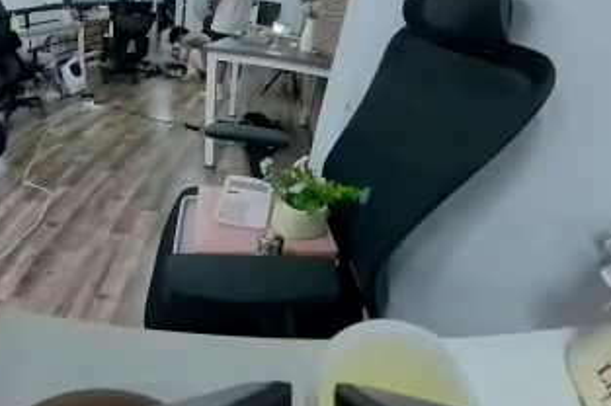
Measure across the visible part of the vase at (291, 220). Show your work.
Actual size: about 12.9 cm
Edges: (271, 217), (327, 227)
Size in the image = sqrt((327 - 271)^2 + (227 - 217)^2) = 57 px
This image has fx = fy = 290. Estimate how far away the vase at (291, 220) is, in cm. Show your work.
Depth = focal length * actual size / size in the image = 290 * 12.9 / 57 = 65.6 cm
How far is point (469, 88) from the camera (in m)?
0.426
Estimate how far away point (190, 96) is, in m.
2.927
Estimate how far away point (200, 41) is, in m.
3.339
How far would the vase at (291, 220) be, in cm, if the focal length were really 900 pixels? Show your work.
Depth = focal length * actual size / size in the image = 900 * 12.9 / 57 = 203.7 cm
